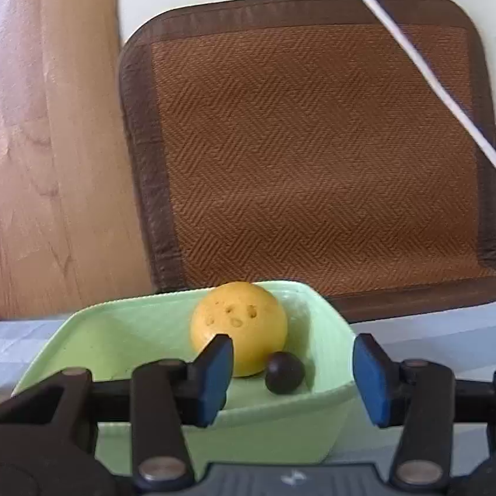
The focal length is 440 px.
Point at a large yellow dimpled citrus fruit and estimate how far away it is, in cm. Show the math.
Pixel: (243, 313)
Edge pixels: (200, 301), (278, 350)
Span in the image = √((278 − 200)² + (350 − 301)²) = 92 px
True span ≈ 6.0 cm
Distance from the camera = focal length × true span / span in the image = 440 × 6.0 / 92 = 28.7 cm
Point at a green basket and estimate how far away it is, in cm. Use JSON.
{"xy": [107, 339], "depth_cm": 29.3}
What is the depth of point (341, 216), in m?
0.431
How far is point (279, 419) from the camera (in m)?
0.163
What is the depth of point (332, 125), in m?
0.413
